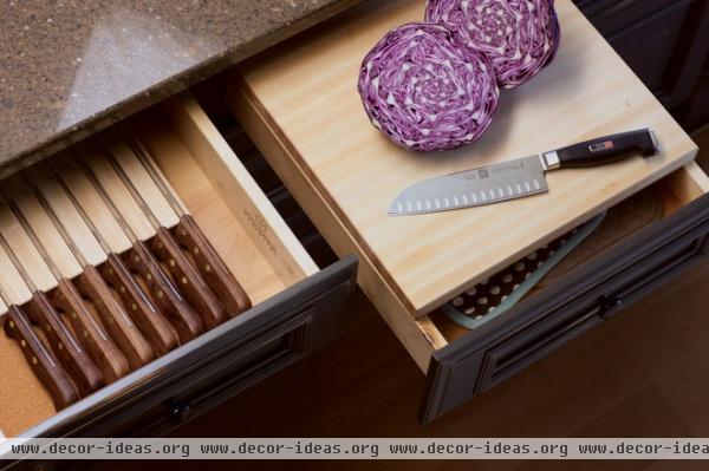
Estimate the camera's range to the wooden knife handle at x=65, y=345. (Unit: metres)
About 1.772 metres
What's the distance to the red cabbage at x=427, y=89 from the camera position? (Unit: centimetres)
About 176.8 centimetres
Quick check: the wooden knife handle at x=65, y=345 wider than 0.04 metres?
Nope
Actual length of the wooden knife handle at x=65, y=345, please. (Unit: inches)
About 4.6 inches
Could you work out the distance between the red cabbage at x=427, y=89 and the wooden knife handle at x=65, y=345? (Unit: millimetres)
About 460 millimetres
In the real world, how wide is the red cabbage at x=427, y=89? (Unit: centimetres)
About 14.6 centimetres
